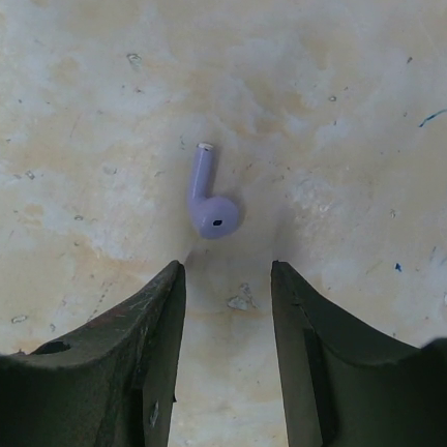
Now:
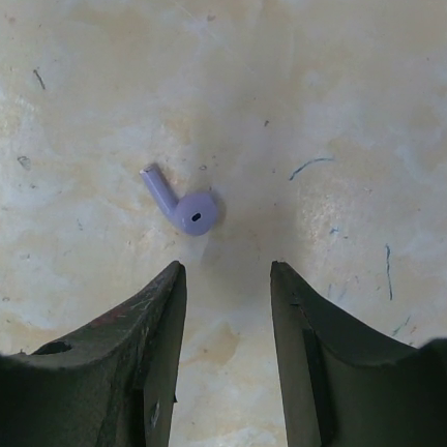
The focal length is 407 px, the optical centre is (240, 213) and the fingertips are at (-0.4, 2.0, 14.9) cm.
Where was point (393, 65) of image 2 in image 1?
out of view
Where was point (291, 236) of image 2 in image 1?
[407, 188]
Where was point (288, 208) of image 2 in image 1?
[410, 157]
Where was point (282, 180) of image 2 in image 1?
[412, 126]
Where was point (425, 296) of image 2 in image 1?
out of view
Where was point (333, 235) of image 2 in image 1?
out of view
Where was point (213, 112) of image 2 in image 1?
[356, 39]
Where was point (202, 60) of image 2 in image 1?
out of view
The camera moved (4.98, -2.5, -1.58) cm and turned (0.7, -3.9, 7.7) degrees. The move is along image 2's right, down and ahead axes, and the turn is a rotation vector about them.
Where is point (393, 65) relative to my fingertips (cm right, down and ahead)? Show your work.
In image 1: out of view, so can't triangulate
Depth by eye ≈ 14.4 cm
Right of the camera = (x - centre x) · depth / focal length = (393 - 240) · 14.4 / 407 = 5.4 cm
Down from the camera = (y - centre y) · depth / focal length = (65 - 213) · 14.4 / 407 = -5.2 cm
From the fingertips = (right, down, depth) - fingertips = (5.4, -5.2, 14.4) - (-0.4, 2.0, 14.9) = (5.8, -7.2, -0.5) cm
Between the fingers? no
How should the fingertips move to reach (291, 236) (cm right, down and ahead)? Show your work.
In image 1: (407, 188)
Lens distortion: small
Without the rotation = (407, 188) rotated by (-0.7, 3.9, -7.7) degrees = (435, 168)
Disparity in x = 435 - 291 = 144 px
Pixels from centre = 435 - 240 = 195 px
Depth = (focal length · move right - pixels from centre · move ahead) / disparity = (407 · 4.98 - 195 · (-1.58)) / 144 = (2026.86 - (-308.1)) / 144 = 2334.96 / 144 = 16.2 cm
Right of the camera = (x - centre x) · depth / focal length = (291 - 240) · 16.2 / 407 = 2.0 cm
Down from the camera = (y - centre y) · depth / focal length = (236 - 213) · 16.2 / 407 = 0.9 cm
From the fingertips = (right, down, depth) - fingertips = (2.0, 0.9, 16.2) - (-0.4, 2.0, 14.9) = (2.4, -1.1, 1.3) cm
Between the fingers? no
